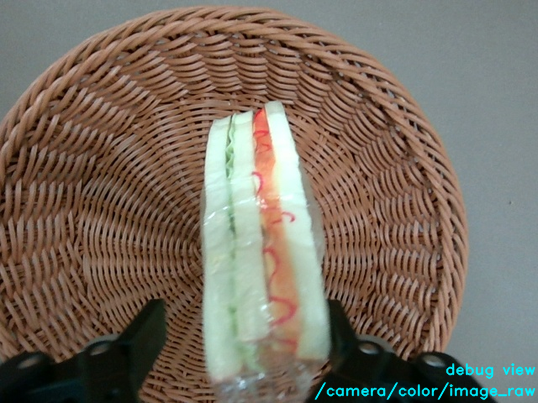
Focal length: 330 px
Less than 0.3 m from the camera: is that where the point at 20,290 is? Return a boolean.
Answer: True
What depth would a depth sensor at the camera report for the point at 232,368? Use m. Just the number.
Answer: 0.125
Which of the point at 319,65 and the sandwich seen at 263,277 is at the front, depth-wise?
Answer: sandwich seen at 263,277
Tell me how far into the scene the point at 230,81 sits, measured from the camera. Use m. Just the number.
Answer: 0.211
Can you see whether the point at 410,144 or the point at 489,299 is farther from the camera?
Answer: point at 489,299
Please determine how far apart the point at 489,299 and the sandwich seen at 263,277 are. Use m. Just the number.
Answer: 0.222
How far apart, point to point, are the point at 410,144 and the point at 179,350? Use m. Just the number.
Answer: 0.214
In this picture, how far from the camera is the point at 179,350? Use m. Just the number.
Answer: 0.243
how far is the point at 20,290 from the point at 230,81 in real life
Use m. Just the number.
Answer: 0.189
